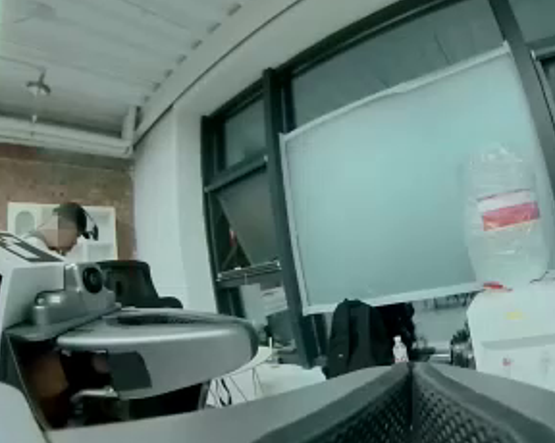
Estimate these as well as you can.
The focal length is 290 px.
What's the distance from my viewpoint to the dispenser at pixel (x=523, y=332), in feet?
about 1.9 ft
Please determine how far apart the spot at pixel (x=342, y=91) and the dispenser at pixel (x=523, y=332) are. In feet, please.
about 6.4 ft
How far is the spot at pixel (x=145, y=172) from where the picture was taken, in feet?
about 11.2 ft
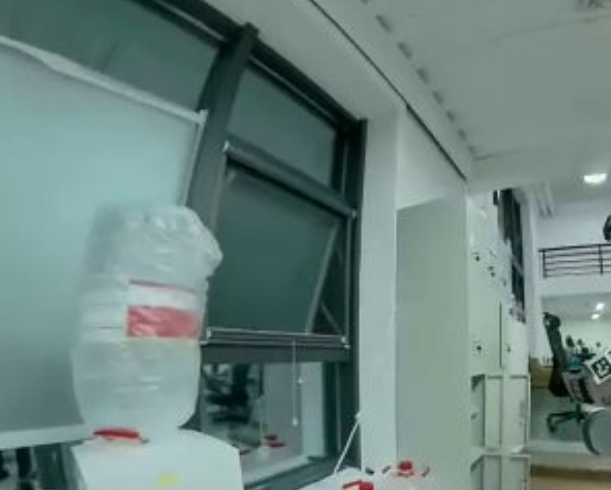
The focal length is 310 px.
What's the distance from my viewpoint to the spot at pixel (x=519, y=162), in feet?
about 9.1 ft
Please determine how far apart the spot at pixel (x=446, y=129) and the spot at pixel (x=308, y=327) are. In feet, please.
about 6.8 ft
How far is the spot at pixel (x=345, y=189) from where the picture was taken, in feet?
about 7.4 ft
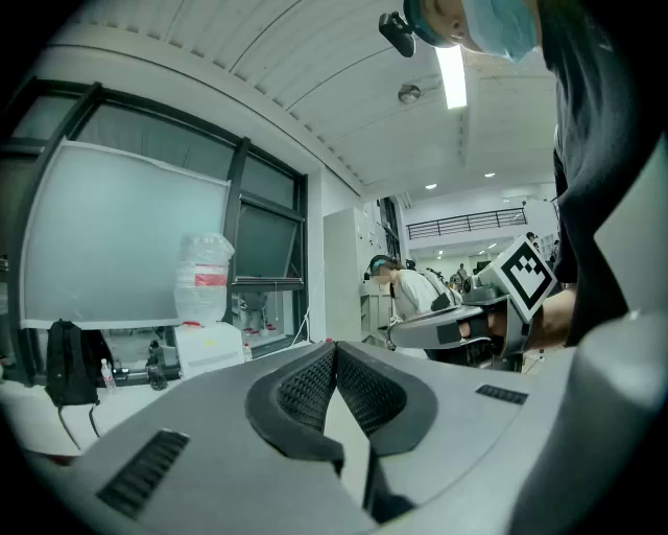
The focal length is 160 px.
What's the distance from my viewpoint to the spot at pixel (x=199, y=282), in feet?
about 2.0 ft
Please determine how far apart the spot at pixel (x=278, y=288) and the dispenser at pixel (x=210, y=346) are. In feet, please.
about 3.6 ft
How far is the dispenser at pixel (x=210, y=346) from where the picture was taken, in feet?
about 1.9 ft
